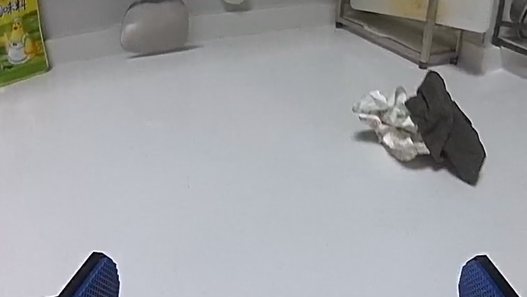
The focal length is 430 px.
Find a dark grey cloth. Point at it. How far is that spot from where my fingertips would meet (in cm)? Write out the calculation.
Where the fingertips would meet: at (288, 248), depth ≈ 13.1 cm
Dark grey cloth: at (449, 135), depth ≈ 33.6 cm
Forward = object depth - fingertip depth = 33.6 - 13.1 = 20.5 cm
Right of the fingertips ≈ 13.3 cm
Down from the fingertips ≈ -3.7 cm
Straight-line distance = √(forward² + right² + down²) = √(20.5² + 13.3² + (-3.7)²) = 24.7 cm
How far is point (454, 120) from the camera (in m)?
0.332
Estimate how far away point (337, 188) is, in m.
0.334
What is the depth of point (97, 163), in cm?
34.3
